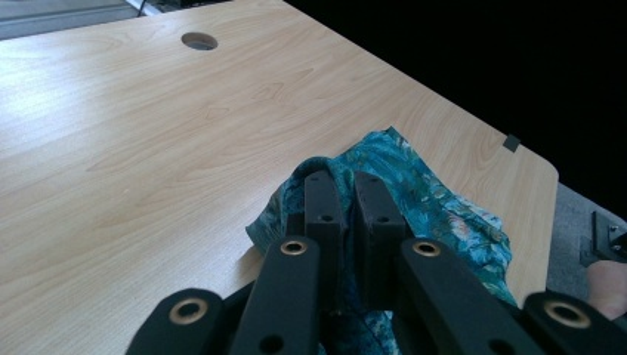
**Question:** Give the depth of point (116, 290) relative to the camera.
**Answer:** 21.4 cm

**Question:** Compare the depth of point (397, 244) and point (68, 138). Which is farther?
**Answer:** point (68, 138)

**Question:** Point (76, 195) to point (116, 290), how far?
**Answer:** 8.9 cm

